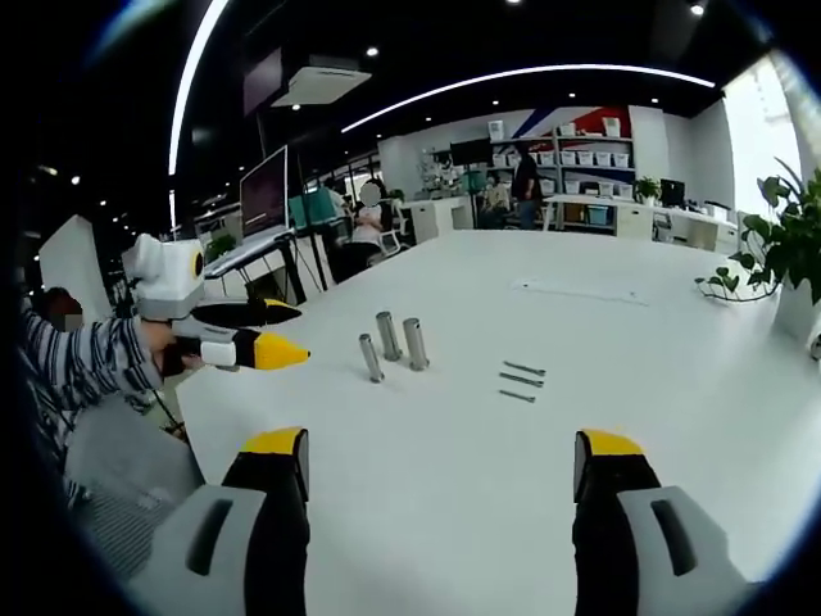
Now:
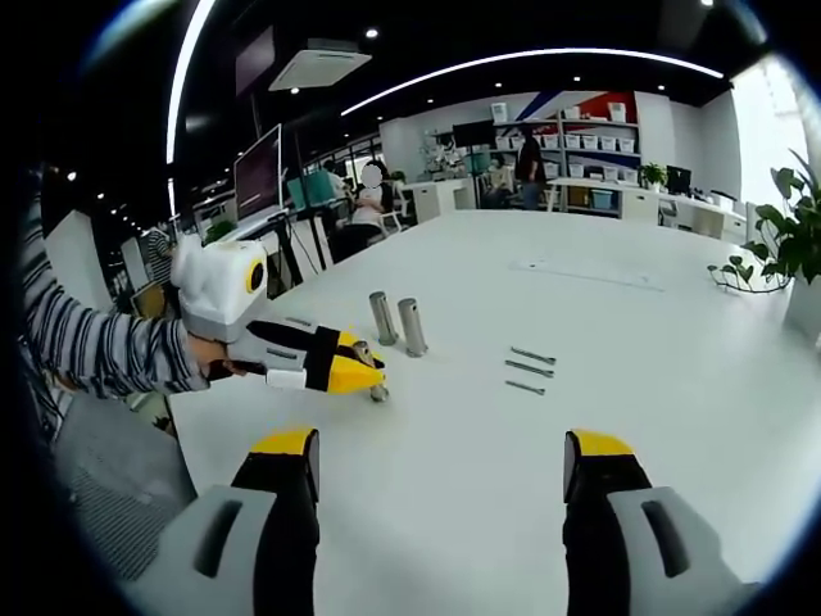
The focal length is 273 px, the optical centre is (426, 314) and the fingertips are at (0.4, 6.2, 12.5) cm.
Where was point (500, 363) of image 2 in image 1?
[495, 375]
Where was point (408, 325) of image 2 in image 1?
[412, 342]
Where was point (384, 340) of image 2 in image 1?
[388, 356]
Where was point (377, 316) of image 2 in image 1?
[383, 334]
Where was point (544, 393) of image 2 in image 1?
[534, 401]
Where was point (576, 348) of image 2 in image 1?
[565, 361]
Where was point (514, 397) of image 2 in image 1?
[507, 406]
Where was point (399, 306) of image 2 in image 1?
[404, 324]
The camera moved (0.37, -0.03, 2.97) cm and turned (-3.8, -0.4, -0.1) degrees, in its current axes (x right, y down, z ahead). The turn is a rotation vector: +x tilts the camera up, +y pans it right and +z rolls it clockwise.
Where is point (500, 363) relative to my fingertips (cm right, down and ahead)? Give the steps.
Match in image 1: (495, 375)
Lens distortion: small
With the camera's turn undone = (495, 375) rotated by (3.8, 0.4, 0.1) degrees = (496, 356)
Parallax in y = 356 - 363 = -7 px, too small to triangulate
Depth ~ 26.9 cm
Right of the camera ~ 7.6 cm
Down from the camera ~ 5.1 cm
Offset = (right, down, depth) - fingertips = (7.6, 5.1, 26.9) - (0.4, 6.2, 12.5) = (7.2, -1.1, 14.4) cm
Between the fingers? no
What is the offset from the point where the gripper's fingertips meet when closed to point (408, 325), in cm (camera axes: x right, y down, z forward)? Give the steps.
Match in image 1: (412, 342)
Lens distortion: small
With the camera's turn undone = (412, 342) rotated by (3.8, 0.4, 0.1) degrees = (414, 324)
Parallax in x = 414 - 408 = 6 px, too small to triangulate
Depth ~ 28.3 cm
Right of the camera = (x - centre x) * depth / focal length = (408 - 426) * 28.3 / 273 = -1.9 cm
Down from the camera = (y - centre y) * depth / focal length = (325 - 314) * 28.3 / 273 = 1.1 cm
Offset = (right, down, depth) - fingertips = (-1.9, 1.1, 28.3) - (0.4, 6.2, 12.5) = (-2.3, -5.1, 15.8) cm
Between the fingers? no
